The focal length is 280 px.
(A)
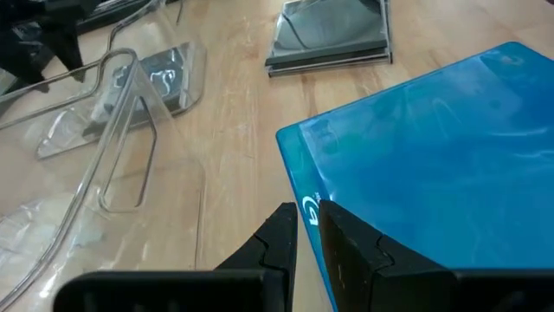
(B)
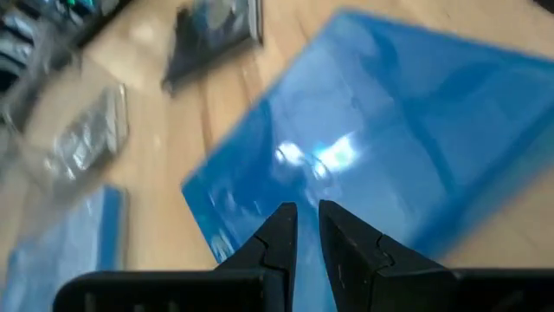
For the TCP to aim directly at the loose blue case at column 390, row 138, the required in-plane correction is 44 mm to the right and 19 mm up.
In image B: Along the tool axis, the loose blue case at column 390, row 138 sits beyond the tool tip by 35 mm.
